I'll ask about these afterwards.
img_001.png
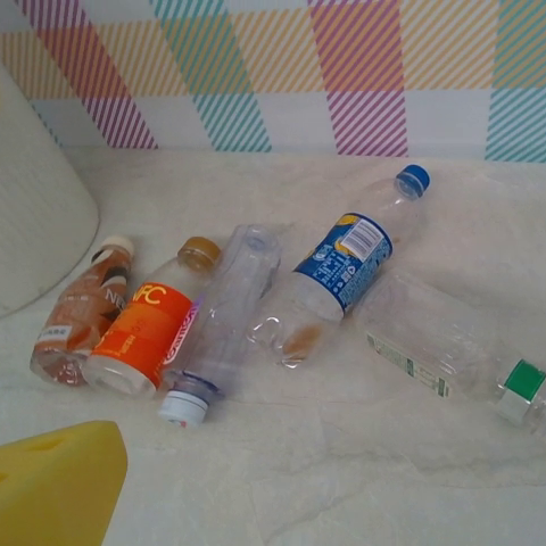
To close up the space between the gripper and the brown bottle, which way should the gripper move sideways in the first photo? Left.
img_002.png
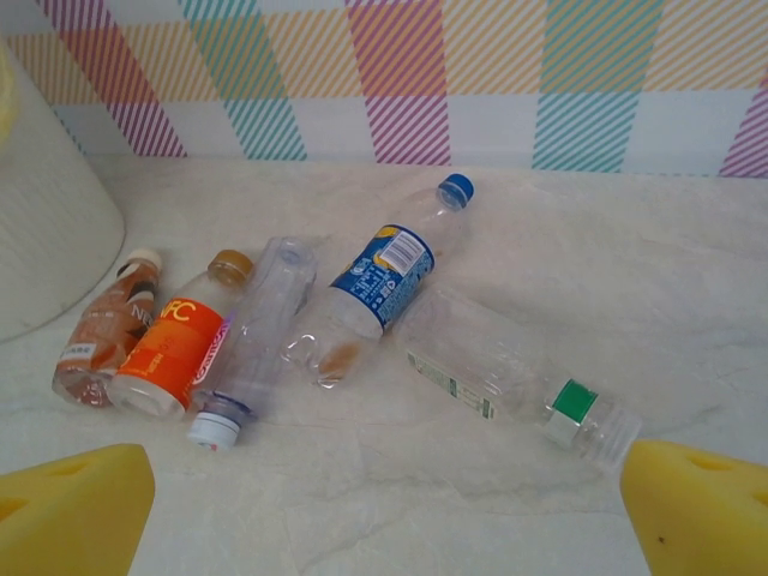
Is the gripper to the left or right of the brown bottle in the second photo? Right.
